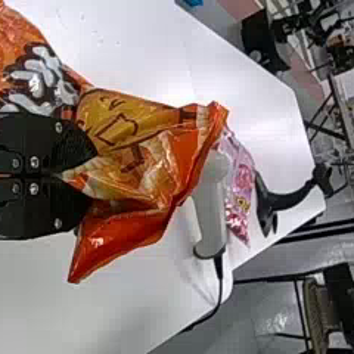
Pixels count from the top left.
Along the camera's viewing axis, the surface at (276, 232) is 84 centimeters out.
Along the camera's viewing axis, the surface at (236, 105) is 86 centimeters out.
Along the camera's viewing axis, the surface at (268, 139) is 103 centimeters out.
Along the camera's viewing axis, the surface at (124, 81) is 42 centimeters out.
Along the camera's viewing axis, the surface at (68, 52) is 36 centimeters out.
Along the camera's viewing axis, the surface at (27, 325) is 28 centimeters out.
